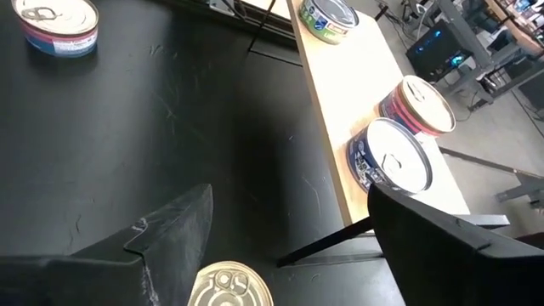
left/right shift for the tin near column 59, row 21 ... left 27 centimetres
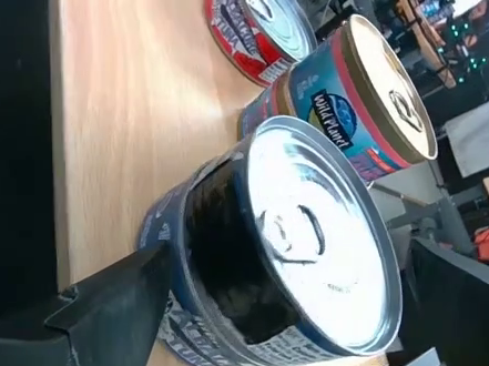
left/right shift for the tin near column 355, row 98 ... right 3 centimetres
